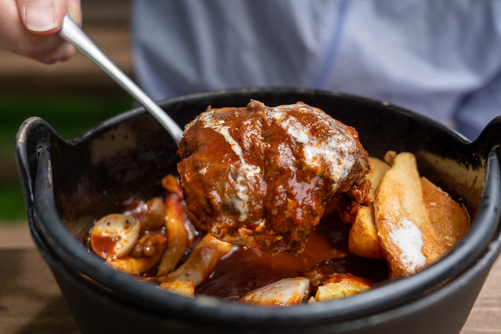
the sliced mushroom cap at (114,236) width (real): 2.4 cm
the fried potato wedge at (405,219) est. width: 2.5 cm
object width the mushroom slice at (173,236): 1.1 cm
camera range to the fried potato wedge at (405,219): 32.0 cm
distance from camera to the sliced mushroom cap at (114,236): 35.8 cm
